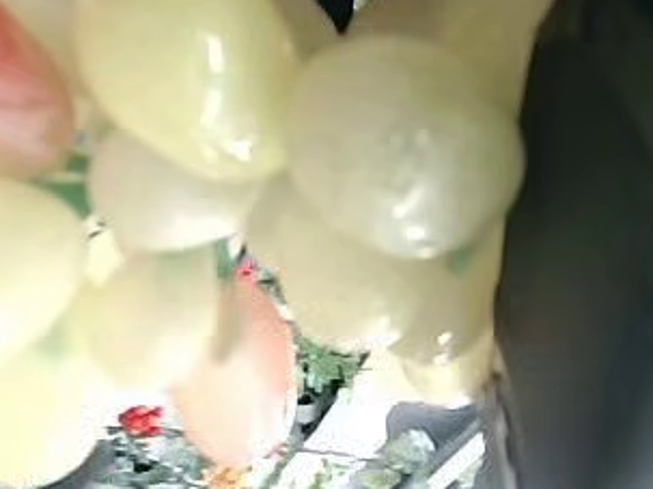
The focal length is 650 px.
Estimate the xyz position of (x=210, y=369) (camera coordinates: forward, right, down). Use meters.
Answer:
(0.096, -0.016, 0.017)

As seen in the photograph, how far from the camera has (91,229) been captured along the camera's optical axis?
8.5cm

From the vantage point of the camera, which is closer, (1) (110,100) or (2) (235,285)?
(1) (110,100)

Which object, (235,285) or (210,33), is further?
(235,285)

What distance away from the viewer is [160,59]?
2.51 inches

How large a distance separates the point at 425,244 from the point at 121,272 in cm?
4.5

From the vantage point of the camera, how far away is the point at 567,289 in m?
0.063

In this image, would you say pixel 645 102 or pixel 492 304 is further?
pixel 492 304

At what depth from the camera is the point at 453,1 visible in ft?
0.205

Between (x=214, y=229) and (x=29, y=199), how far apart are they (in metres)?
0.021

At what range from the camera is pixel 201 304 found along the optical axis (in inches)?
3.55

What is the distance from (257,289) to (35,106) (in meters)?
0.041

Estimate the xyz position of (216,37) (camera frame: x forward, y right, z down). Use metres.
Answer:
(0.063, -0.011, -0.020)

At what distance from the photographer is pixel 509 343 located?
0.076 metres

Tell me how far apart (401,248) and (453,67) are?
0.71 inches

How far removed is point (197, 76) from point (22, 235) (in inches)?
1.15

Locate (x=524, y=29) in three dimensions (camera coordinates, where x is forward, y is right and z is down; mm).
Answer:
(58, 18, -20)

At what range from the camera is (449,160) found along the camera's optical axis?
0.059 m

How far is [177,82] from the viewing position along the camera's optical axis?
64 mm

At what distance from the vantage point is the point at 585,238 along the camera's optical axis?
0.193 feet
